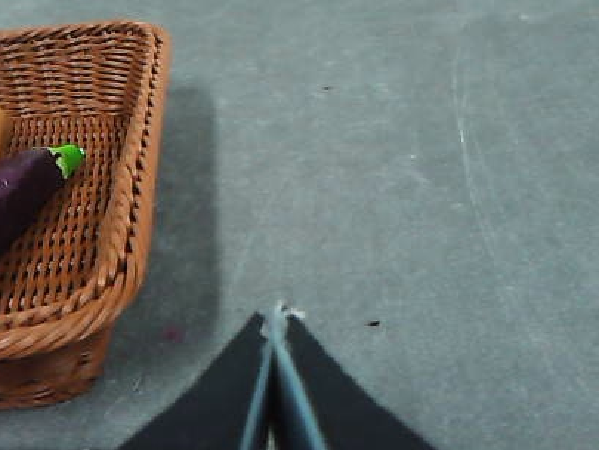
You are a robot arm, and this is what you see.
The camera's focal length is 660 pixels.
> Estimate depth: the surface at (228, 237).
Roughly 35.1 cm
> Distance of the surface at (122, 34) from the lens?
Roughly 43.2 cm
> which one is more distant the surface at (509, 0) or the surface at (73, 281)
The surface at (509, 0)
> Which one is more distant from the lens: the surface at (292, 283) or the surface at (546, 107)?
The surface at (546, 107)
